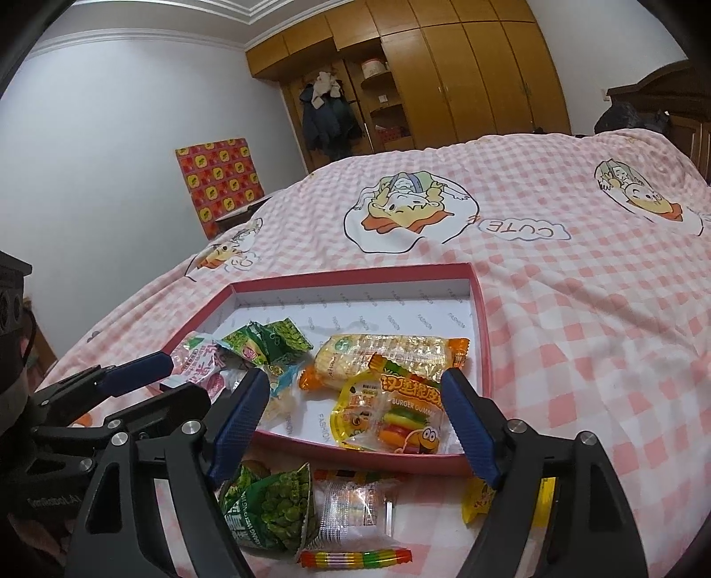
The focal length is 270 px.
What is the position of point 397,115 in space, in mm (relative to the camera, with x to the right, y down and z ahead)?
(443, -1970, 2449)

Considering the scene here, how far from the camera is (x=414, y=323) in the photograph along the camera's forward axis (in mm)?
226

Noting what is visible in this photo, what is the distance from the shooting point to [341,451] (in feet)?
0.362

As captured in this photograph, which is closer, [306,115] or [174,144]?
[174,144]

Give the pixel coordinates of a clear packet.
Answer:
(356, 511)

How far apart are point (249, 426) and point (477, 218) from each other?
17.00 inches

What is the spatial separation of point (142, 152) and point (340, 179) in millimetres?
1656

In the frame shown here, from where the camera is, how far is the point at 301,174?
10.143ft

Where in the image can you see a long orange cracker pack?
(388, 353)

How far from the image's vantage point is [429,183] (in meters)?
0.559

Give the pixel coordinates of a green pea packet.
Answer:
(271,511)

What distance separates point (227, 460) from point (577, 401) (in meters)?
0.161

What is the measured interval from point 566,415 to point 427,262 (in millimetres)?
256

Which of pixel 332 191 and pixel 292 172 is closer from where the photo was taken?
pixel 332 191

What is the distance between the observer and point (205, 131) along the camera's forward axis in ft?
5.669

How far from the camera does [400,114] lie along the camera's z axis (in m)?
2.428

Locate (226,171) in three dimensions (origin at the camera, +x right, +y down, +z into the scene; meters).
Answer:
(-1.124, -1.099, 2.002)

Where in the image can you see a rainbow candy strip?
[356,558]

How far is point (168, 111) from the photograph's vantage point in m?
1.354

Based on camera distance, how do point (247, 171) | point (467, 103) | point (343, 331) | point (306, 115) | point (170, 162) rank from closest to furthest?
point (343, 331)
point (170, 162)
point (467, 103)
point (247, 171)
point (306, 115)

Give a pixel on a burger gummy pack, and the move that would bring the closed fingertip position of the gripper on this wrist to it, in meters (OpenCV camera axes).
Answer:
(396, 409), offset (0.018, 0.017, -0.005)

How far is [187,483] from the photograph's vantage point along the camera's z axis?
4.7cm

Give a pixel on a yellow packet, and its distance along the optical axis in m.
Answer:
(480, 496), 0.090 m
